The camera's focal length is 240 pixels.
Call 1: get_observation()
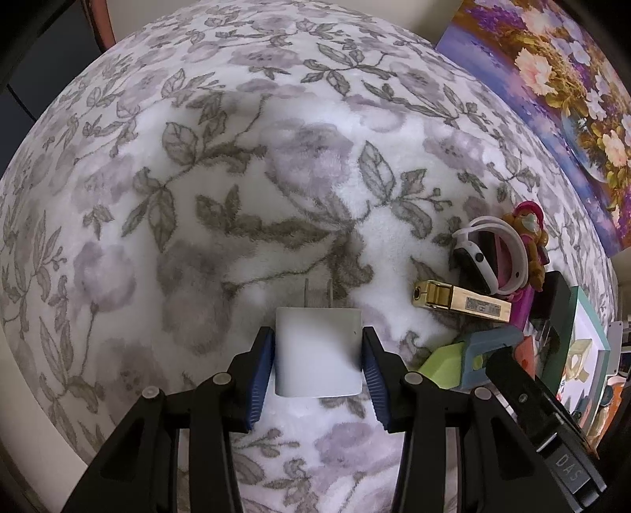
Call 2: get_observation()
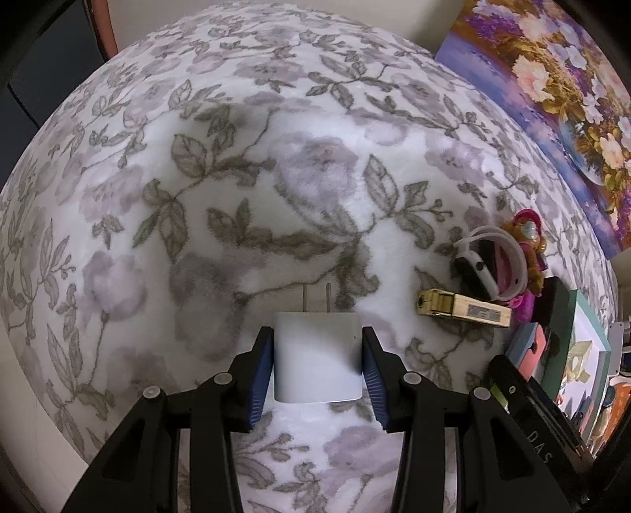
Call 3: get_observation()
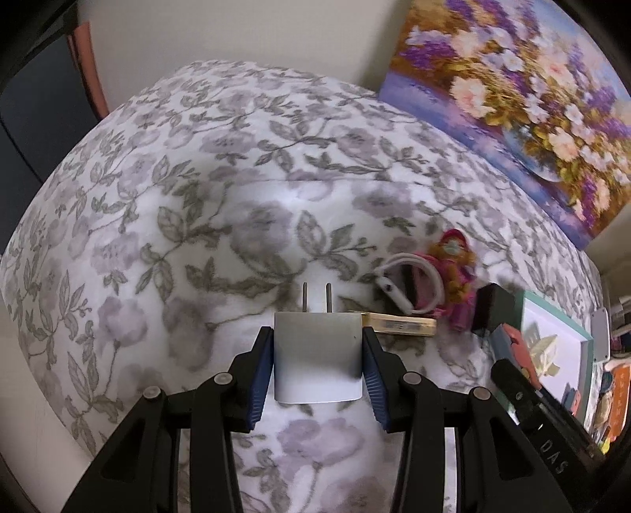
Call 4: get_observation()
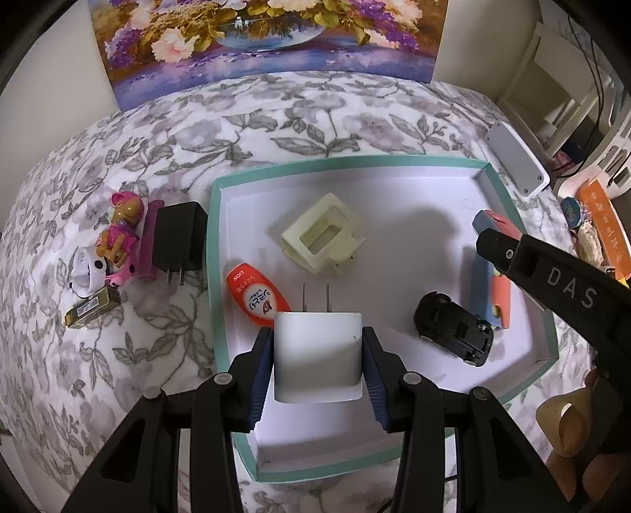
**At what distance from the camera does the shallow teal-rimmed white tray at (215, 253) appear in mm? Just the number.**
168

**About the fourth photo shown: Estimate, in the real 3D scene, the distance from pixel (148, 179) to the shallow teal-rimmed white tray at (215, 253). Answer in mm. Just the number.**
158

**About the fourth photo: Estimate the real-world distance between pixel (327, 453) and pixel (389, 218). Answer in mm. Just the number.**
200

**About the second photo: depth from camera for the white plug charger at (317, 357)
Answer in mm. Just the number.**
104

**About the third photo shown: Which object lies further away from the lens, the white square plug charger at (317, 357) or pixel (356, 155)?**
pixel (356, 155)

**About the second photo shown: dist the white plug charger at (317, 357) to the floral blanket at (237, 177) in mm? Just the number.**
124

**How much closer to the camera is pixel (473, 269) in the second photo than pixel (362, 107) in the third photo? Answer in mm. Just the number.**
203

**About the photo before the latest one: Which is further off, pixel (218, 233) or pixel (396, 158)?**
pixel (396, 158)

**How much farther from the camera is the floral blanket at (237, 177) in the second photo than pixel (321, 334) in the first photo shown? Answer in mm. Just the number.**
42

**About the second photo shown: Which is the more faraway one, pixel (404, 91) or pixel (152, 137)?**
pixel (404, 91)

